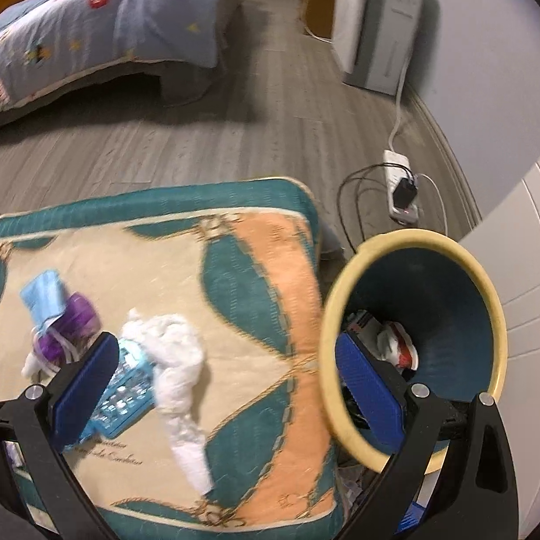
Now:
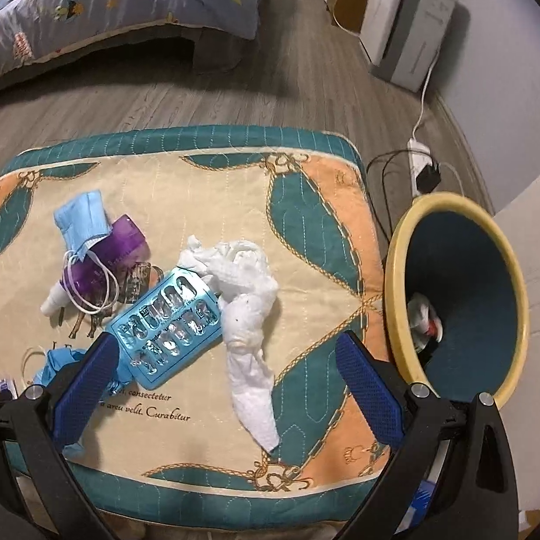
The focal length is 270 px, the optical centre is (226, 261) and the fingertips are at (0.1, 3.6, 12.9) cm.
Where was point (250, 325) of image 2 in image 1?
[174, 396]
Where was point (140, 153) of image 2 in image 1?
[90, 225]
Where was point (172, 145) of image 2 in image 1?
[116, 215]
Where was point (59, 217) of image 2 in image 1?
[25, 295]
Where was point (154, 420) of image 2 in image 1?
[115, 463]
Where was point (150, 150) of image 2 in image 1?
[97, 222]
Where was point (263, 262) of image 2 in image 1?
[190, 336]
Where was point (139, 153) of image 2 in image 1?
[89, 224]
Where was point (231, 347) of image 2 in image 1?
[160, 413]
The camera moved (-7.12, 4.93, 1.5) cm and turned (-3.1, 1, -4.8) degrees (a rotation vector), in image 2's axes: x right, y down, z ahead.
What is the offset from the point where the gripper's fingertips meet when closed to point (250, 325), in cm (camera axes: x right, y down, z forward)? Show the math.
In image 1: (174, 396)
Lens distortion: too large to triangulate
Depth by eye ≈ 18.7 cm
Right of the camera = (x − centre x) × depth / focal length = (250 − 226) × 18.7 / 270 = 1.7 cm
Down from the camera = (y − centre y) × depth / focal length = (325 − 261) × 18.7 / 270 = 4.4 cm
From the fingertips = (right, down, depth) − fingertips = (1.7, 4.4, 18.7) − (0.1, 3.6, 12.9) = (1.6, 0.8, 5.8) cm
If I closed now, would that point be between the fingertips? no
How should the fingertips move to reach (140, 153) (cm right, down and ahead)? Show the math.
In image 1: (90, 225)
Lens distortion: too large to triangulate
Depth by eye ≈ 28.1 cm
Right of the camera ≈ -9.9 cm
Down from the camera ≈ -12.4 cm
From the fingertips = (right, down, depth) − fingertips = (-9.9, -12.4, 28.1) − (0.1, 3.6, 12.9) = (-10.0, -16.0, 15.2) cm
If I closed now, would that point be between the fingertips? no
